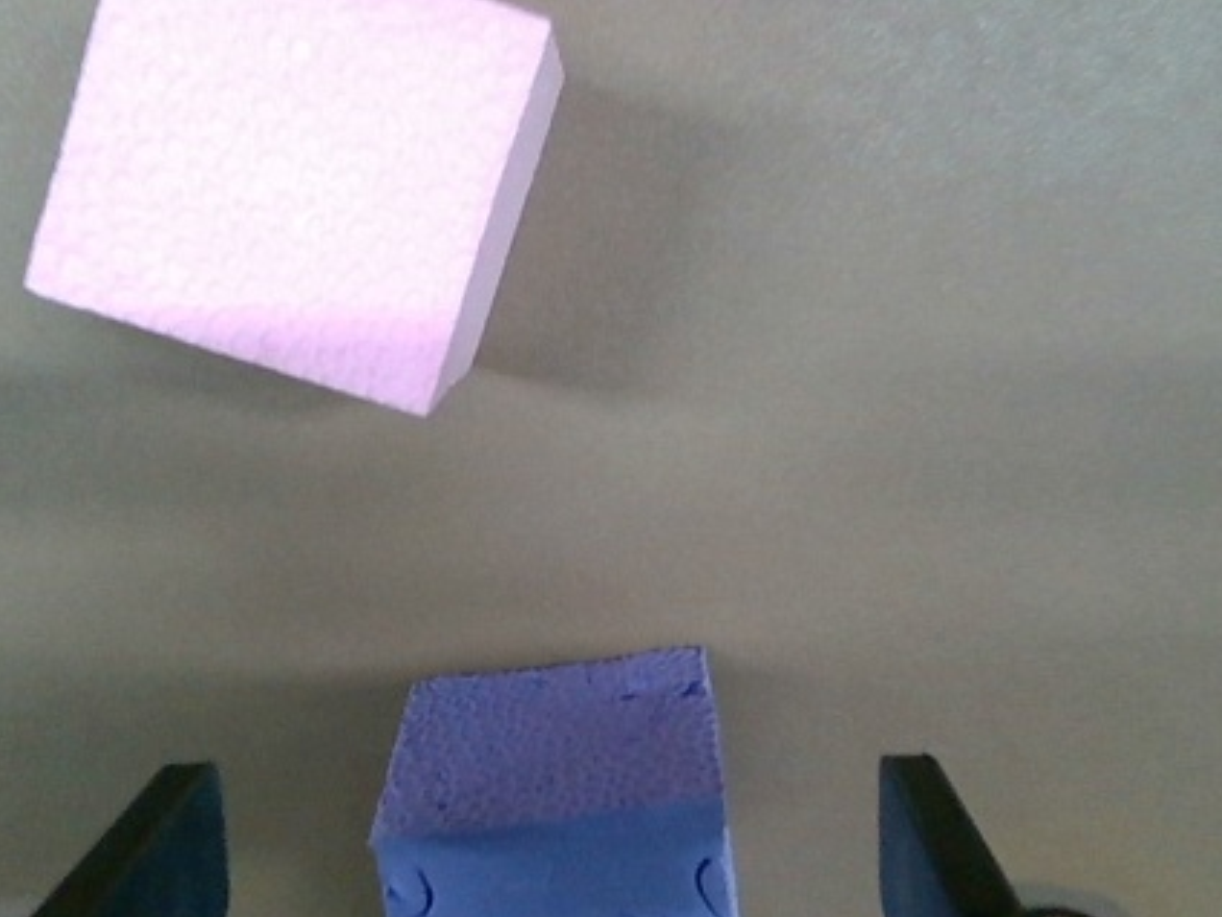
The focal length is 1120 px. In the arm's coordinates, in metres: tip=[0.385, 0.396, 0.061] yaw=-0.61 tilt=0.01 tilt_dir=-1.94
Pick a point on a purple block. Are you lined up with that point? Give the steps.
Purple block: at (549, 829)
Going straight down, the gripper lands at: (572, 621)
Gap right in the image ≈ -0.002 m
Gap up in the image ≈ -0.010 m
Image right, in the arm's axes = (cos(yaw), sin(yaw)) = (cos(-0.61), sin(-0.61)) = (0.820, -0.573)
Image up, in the arm's axes = (-sin(yaw), cos(yaw)) = (0.573, 0.820)
Move = gap right · image right + gap up · image up = -0.002 · (0.820, -0.573) + (-0.010) · (0.573, 0.820) = (-0.007, -0.007) m
New position = tip + move = (0.385, 0.396) + (-0.007, -0.007) = (0.378, 0.389) m
Distance to move = √((-0.007)² + (-0.007)²) = 0.010 m
Lined up (within 0.02 m)? 0.010 < 0.02, so yes
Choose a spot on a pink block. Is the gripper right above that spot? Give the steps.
Pink block: at (306, 136)
Going straight down, the gripper lands at: (572, 621)
Gap right in the image ≈ -0.033 m
Gap up in the image ≈ 0.092 m
Image right, in the arm's axes = (cos(yaw), sin(yaw)) = (cos(-0.61), sin(-0.61)) = (0.820, -0.573)
Image up, in the arm's axes = (-sin(yaw), cos(yaw)) = (0.573, 0.820)
Move = gap right · image right + gap up · image up = -0.033 · (0.820, -0.573) + 0.092 · (0.573, 0.820) = (0.026, 0.094) m
New position = tip + move = (0.385, 0.396) + (0.026, 0.094) = (0.411, 0.490) m
Distance to move = √(0.026² + 0.094²) = 0.098 m
Lined up (within 0.02 m)? 0.098 ≥ 0.02, so no
